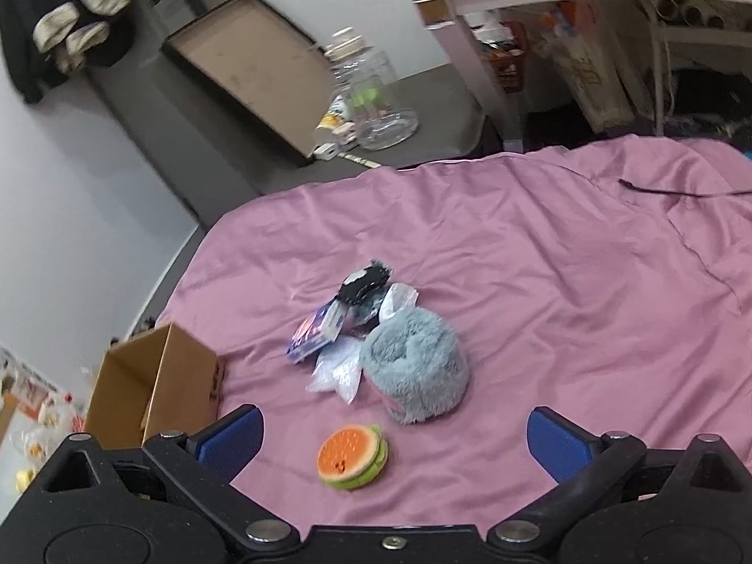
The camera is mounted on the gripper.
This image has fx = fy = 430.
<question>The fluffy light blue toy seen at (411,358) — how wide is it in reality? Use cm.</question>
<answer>Maybe 7 centimetres.</answer>
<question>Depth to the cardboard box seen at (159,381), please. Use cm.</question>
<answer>Somewhere near 38 centimetres.</answer>
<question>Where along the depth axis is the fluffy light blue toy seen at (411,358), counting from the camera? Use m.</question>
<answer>It's roughly 0.32 metres from the lens.</answer>
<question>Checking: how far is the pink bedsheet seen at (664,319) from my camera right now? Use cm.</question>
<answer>About 31 centimetres.</answer>
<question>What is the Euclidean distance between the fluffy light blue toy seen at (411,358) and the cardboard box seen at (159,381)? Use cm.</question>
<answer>Looks like 26 centimetres.</answer>
